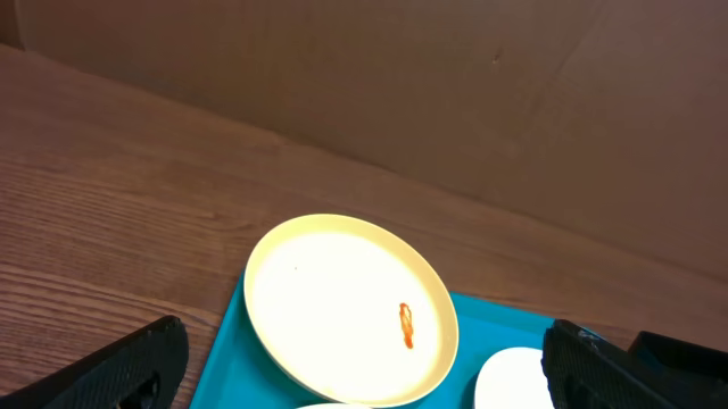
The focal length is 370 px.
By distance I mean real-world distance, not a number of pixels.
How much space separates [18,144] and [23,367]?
25.5 cm

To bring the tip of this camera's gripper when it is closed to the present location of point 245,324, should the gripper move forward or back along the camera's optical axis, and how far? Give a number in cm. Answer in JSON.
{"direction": "forward", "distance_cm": 18.0}

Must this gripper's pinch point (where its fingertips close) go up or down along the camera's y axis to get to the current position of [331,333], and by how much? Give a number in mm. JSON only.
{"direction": "down", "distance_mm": 67}

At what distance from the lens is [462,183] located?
0.652 m

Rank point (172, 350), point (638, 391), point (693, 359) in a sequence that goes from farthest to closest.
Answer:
point (693, 359)
point (172, 350)
point (638, 391)

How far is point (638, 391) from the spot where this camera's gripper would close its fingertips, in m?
0.058

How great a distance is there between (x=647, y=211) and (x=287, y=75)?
2.274 ft

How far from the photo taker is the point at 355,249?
14.38 inches

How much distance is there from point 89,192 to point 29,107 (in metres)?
0.176

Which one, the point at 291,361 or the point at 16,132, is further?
the point at 16,132

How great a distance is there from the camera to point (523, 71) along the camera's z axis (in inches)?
21.53

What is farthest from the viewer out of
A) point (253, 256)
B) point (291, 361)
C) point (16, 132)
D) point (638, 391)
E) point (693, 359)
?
point (693, 359)

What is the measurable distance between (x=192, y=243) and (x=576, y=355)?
1.048ft

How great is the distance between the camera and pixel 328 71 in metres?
0.547

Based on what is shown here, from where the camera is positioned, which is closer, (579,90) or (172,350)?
(172,350)

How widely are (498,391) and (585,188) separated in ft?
1.595

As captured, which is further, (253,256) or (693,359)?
(693,359)

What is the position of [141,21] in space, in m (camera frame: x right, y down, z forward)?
(-0.316, -0.260, 0.514)

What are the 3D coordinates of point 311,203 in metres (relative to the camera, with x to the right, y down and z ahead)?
(-0.068, -0.002, 0.457)

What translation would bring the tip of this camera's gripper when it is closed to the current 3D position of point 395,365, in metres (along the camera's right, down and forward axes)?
(0.024, 0.092, 0.193)

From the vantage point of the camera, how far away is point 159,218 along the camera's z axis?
34.0 cm

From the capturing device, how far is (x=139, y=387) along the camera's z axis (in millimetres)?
77

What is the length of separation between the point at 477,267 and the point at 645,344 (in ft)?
0.618

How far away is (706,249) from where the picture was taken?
2.421 feet

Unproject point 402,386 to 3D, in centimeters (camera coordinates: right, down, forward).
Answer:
(2.7, 13.5, 27.3)

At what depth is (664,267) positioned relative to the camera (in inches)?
28.62

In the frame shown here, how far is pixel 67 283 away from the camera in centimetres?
25.5
